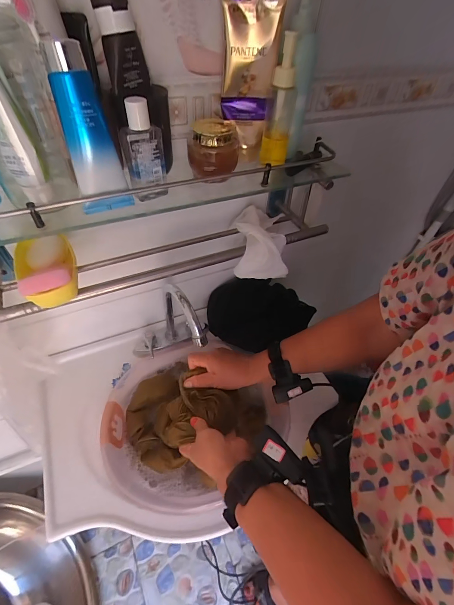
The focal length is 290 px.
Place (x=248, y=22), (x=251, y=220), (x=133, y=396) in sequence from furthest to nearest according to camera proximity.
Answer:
(x=133, y=396) > (x=251, y=220) > (x=248, y=22)

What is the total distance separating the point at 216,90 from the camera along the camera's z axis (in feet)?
1.37

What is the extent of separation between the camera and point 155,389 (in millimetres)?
611

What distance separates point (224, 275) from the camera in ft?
2.40

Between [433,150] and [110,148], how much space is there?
0.82 metres

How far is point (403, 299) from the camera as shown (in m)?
0.34

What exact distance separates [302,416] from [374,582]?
0.38 meters

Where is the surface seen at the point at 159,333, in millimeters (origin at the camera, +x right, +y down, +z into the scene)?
(-166, 75, 706)

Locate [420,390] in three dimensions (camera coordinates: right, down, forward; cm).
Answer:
(18.1, 8.3, 27.0)

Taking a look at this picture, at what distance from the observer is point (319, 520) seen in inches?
11.92

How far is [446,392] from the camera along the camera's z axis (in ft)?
0.80

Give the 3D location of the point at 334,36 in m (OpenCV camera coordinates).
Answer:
(0.152, -0.377, 0.410)

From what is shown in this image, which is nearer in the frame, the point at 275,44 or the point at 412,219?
the point at 275,44

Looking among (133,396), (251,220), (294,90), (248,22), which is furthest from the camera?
(133,396)

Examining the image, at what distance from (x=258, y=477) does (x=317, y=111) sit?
0.57 metres

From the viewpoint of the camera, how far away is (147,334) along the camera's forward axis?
2.120ft

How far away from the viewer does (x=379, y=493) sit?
0.31 metres

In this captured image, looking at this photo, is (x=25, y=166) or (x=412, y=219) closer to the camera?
(x=25, y=166)

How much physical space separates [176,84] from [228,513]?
21.87 inches

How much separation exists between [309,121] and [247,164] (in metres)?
0.15

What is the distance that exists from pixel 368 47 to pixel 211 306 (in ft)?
1.79

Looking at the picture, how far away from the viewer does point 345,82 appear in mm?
484

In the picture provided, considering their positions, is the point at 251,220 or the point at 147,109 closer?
the point at 147,109
